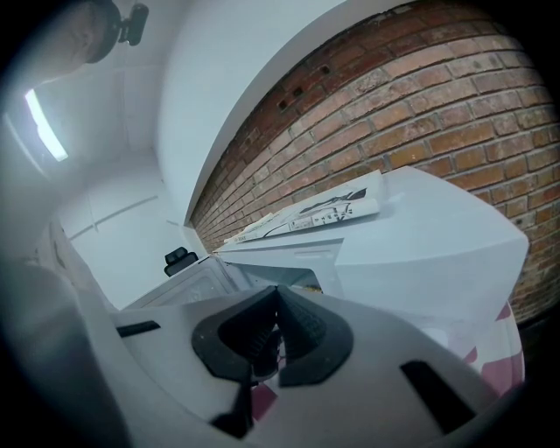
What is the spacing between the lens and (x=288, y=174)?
52.7 cm

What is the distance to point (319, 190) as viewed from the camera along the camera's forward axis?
18.47 inches

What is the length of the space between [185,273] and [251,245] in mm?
222

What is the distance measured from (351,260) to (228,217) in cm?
106.6

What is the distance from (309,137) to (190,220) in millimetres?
2427

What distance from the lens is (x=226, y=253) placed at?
27.0cm

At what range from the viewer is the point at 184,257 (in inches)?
66.16

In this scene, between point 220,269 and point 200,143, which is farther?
point 200,143

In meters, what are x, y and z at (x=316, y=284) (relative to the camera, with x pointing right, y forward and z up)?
(0.096, 0.334, -0.171)

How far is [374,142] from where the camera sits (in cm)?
29.8

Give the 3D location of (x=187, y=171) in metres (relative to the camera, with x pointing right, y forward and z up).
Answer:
(-0.719, 0.867, 0.387)

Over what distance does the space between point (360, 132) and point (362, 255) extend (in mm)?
417

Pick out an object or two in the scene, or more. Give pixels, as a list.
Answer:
- microwave (421, 235)

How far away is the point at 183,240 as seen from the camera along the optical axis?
2.034 meters

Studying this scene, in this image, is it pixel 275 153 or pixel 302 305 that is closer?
pixel 302 305

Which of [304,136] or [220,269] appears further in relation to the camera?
[304,136]

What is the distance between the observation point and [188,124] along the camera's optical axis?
1.986 feet

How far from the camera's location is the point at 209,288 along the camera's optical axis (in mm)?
297
